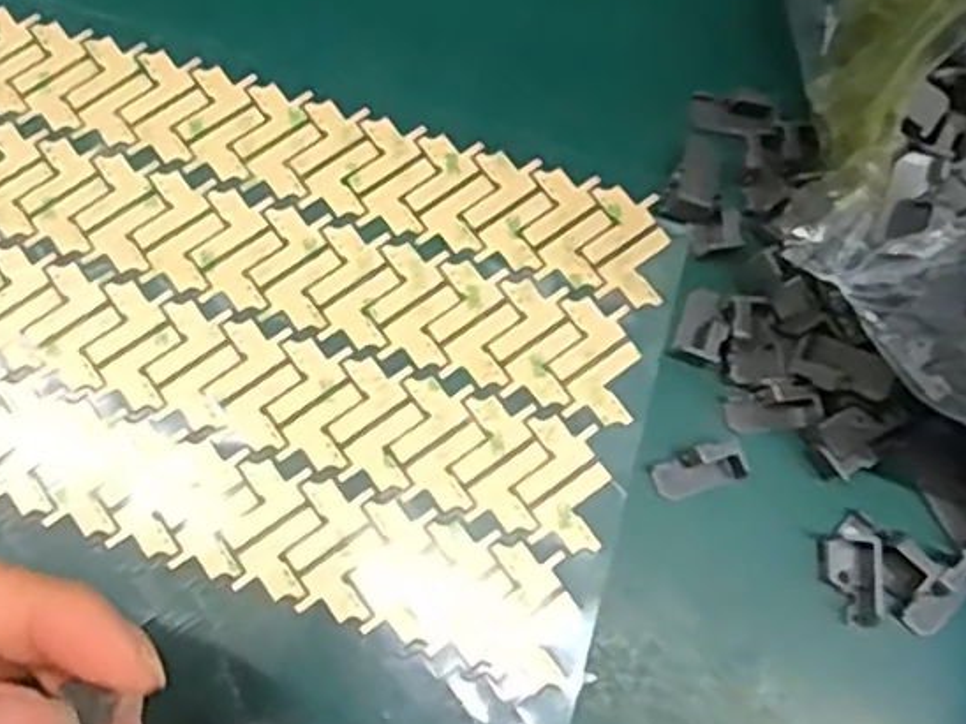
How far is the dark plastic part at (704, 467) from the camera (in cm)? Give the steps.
Endpoints: (651, 484), (743, 454)
Actual size ~ 2.4 cm
Size in the image = sqrt((743 - 651)**2 + (484 - 454)**2) = 97 px
Focal length ~ 1010 px
Depth = focal length * actual size / size in the image = 1010 * 2.4 / 97 = 25.0 cm
